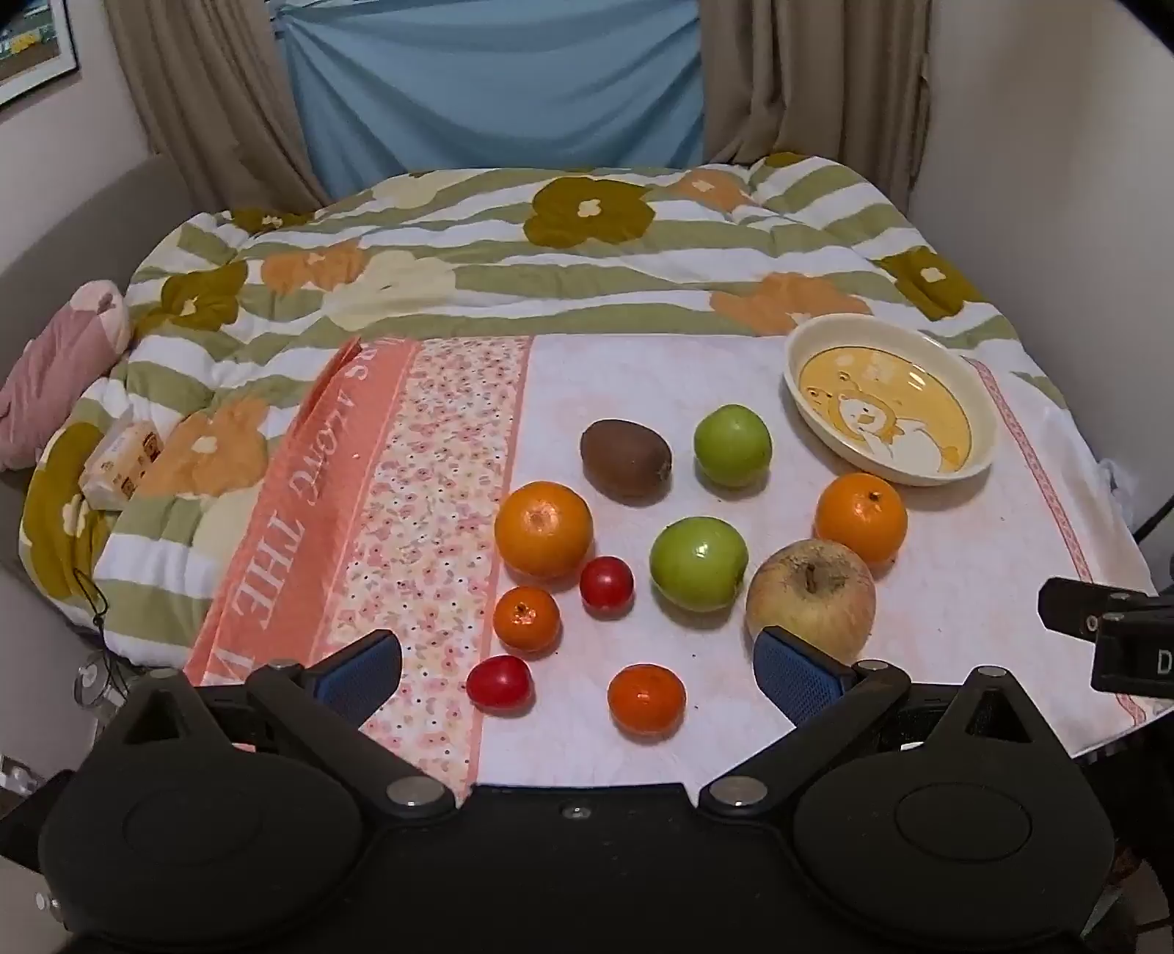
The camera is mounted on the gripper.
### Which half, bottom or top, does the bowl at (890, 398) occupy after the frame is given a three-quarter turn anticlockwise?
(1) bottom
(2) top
1

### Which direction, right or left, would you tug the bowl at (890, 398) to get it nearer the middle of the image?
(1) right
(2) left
2

